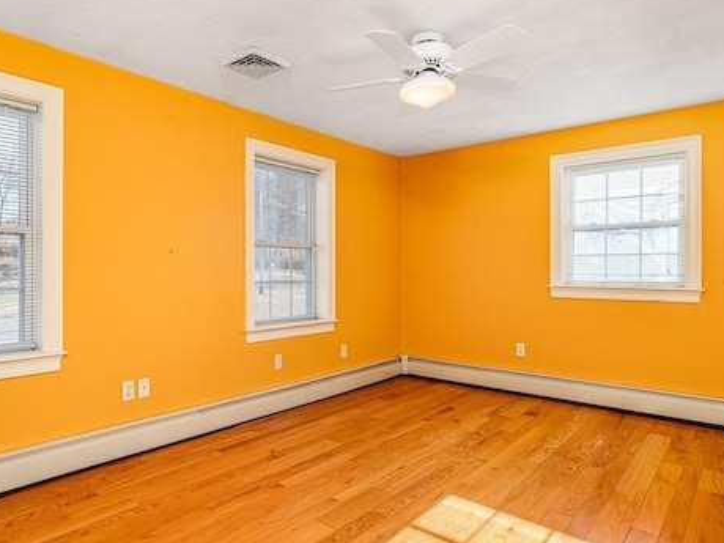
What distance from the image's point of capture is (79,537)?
2113 mm

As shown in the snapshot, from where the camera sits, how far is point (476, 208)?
204 inches

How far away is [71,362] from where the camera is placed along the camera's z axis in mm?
2757

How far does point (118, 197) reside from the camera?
2.99m

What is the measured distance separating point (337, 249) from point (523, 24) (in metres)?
2.66

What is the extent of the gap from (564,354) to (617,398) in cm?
55

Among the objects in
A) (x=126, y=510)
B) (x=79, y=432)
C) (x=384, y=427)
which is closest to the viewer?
(x=126, y=510)

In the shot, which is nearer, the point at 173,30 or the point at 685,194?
the point at 173,30

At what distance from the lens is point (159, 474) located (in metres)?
2.79

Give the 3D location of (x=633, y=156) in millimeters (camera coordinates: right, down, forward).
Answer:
(2264, -966, 4329)

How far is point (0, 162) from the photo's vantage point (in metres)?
2.53

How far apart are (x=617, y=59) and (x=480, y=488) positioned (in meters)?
2.70

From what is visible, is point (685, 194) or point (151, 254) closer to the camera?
point (151, 254)

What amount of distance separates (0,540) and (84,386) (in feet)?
3.04

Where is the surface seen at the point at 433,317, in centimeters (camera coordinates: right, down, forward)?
(77, 50, 546)

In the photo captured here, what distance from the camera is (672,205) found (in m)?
4.25

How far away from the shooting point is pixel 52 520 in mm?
2237

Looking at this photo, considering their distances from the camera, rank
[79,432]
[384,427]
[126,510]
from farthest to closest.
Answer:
1. [384,427]
2. [79,432]
3. [126,510]

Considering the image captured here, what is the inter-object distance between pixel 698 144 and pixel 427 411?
302 cm

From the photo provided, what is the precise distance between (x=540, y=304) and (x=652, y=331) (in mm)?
907

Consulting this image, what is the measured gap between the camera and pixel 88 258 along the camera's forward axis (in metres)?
2.84

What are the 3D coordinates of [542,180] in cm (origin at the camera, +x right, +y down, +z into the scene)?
(168, -86, 479)

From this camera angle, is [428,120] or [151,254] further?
[428,120]
